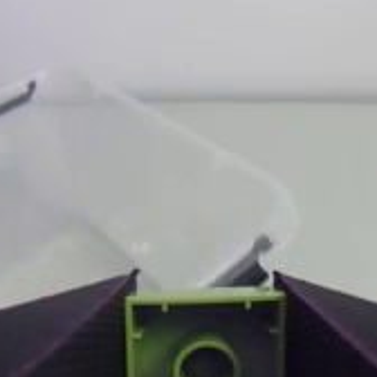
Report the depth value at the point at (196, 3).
62.1 centimetres
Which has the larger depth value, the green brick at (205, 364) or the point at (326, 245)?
The point at (326, 245)
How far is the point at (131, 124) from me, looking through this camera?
39.0 centimetres
